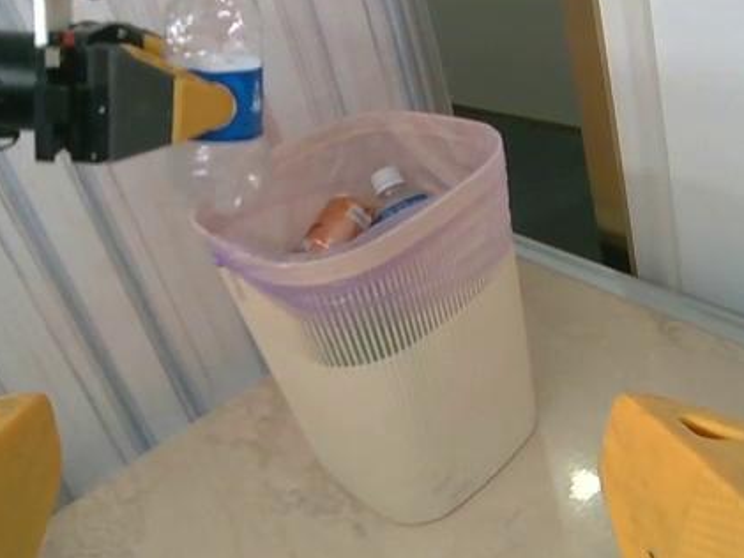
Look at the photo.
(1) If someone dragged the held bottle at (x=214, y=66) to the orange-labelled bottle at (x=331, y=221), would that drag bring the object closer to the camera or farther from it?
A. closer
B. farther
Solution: B
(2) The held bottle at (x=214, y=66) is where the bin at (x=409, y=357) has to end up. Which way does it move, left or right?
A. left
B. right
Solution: A
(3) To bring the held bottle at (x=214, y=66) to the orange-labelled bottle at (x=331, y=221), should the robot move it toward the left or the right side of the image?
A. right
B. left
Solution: A
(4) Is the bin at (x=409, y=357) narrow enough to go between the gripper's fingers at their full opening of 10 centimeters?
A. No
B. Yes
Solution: A
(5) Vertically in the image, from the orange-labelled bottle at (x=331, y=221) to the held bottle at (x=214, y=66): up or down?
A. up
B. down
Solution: A
